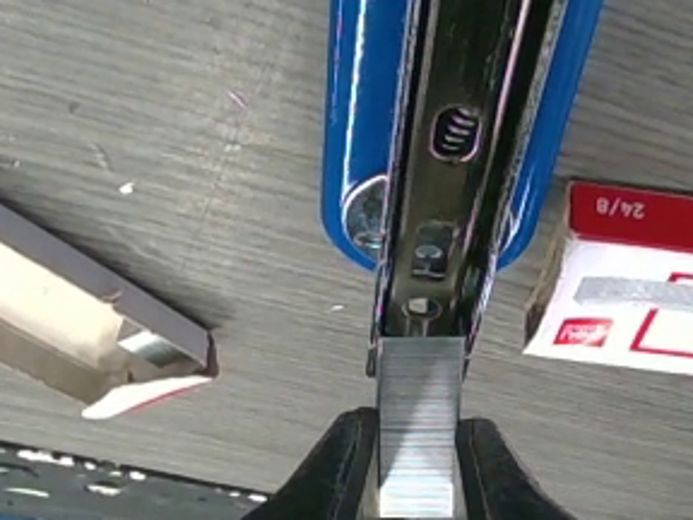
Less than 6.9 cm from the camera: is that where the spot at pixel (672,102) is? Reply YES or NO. NO
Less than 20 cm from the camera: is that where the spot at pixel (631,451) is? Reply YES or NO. NO
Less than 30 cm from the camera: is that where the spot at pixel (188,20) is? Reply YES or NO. YES
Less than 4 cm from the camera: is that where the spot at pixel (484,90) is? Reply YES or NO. NO
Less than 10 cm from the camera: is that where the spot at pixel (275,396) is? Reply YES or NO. NO
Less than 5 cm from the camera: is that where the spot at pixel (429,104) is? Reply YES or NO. NO
